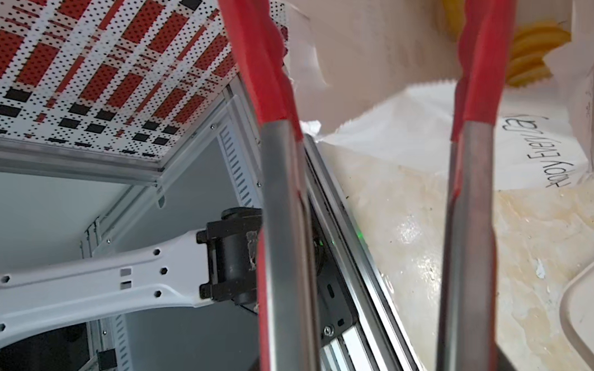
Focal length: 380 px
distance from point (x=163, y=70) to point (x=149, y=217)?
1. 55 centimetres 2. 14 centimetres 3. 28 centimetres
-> 3.
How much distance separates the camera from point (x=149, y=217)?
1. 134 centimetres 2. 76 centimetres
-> 2.
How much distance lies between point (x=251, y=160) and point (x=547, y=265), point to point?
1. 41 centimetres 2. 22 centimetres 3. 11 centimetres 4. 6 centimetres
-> 1.
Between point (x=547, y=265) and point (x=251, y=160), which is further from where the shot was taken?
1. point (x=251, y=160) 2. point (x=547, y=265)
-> 1.
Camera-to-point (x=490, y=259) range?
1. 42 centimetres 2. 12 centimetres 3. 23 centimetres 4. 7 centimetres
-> 4.
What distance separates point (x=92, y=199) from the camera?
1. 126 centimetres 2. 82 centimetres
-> 2.
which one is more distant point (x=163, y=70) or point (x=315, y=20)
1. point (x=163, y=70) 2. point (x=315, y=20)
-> 1.
